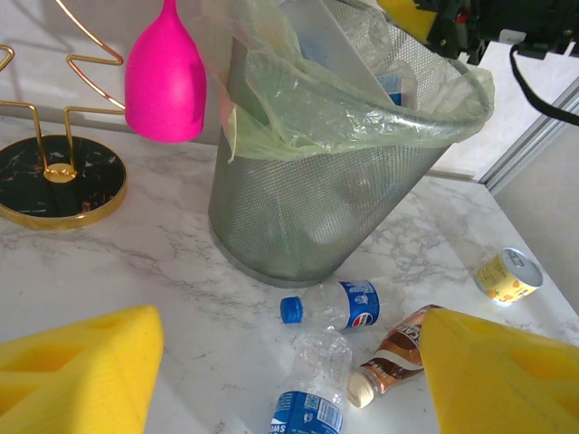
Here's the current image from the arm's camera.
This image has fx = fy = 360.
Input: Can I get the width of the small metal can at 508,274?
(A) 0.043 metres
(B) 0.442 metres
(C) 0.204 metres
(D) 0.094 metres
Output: (D) 0.094 metres
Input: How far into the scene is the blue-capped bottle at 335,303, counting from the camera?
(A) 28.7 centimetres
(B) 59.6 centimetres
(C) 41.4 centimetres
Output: (C) 41.4 centimetres
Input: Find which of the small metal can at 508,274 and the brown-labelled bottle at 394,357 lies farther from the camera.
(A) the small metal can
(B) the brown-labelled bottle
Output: (A) the small metal can
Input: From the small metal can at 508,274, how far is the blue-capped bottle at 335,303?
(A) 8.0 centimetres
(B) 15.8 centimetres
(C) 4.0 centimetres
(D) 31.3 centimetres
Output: (D) 31.3 centimetres
